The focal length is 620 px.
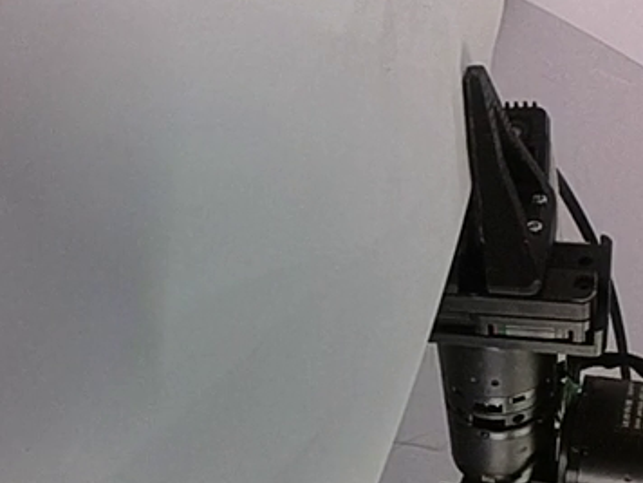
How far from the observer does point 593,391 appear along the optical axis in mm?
265

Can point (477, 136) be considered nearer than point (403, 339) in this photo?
No

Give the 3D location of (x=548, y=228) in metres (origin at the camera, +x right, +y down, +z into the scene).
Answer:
(0.086, -0.006, 0.223)

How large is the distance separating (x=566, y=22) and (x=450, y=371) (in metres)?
0.758

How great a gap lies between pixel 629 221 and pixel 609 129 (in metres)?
0.133

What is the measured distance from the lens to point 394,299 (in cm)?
16.7

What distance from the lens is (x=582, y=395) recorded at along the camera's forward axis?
0.266 meters

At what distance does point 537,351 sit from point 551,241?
4.3cm

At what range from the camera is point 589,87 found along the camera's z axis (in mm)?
819

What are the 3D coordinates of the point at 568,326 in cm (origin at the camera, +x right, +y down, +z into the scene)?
(9.4, 3.0, 21.9)

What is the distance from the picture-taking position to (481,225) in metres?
0.219

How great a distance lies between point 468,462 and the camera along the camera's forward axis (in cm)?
29.2

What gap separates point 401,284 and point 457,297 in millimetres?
67

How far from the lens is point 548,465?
0.281 meters

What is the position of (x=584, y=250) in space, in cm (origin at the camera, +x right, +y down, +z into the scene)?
(10.7, 0.2, 23.7)

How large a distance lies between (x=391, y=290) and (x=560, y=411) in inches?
6.06

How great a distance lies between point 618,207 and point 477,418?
63.2 centimetres

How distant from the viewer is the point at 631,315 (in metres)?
0.759

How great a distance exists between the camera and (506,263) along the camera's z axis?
0.217m
